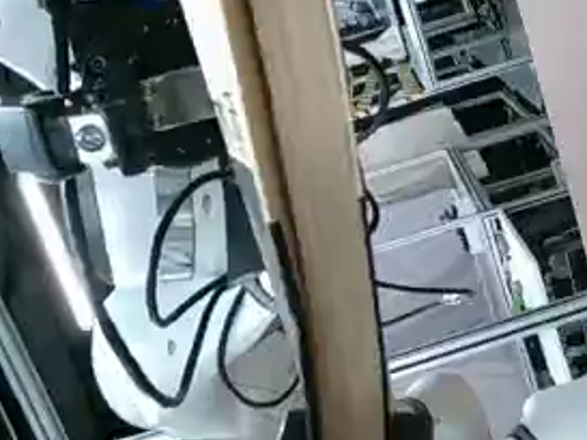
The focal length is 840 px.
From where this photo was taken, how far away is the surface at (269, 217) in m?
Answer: The distance from the camera to the surface at (269, 217) comes out to 0.122 m.
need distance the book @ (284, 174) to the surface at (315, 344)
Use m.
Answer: The surface at (315, 344) lies at a distance from the book @ (284, 174) of about 0.027 m.
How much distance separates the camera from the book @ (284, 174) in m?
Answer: Looking through the camera, the book @ (284, 174) is about 0.120 m away.
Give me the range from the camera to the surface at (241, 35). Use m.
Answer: The camera is separated from the surface at (241, 35) by 0.114 m.
